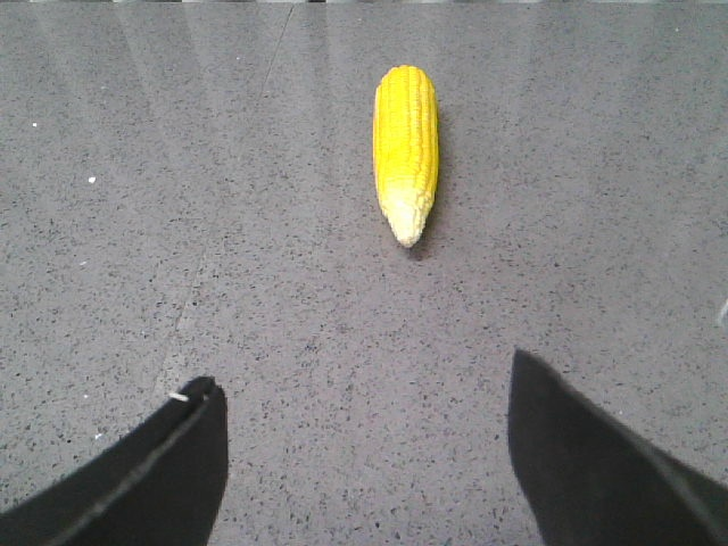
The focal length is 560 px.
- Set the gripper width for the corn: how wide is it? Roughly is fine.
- 46 millimeters
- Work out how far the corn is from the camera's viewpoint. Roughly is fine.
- 419 millimeters
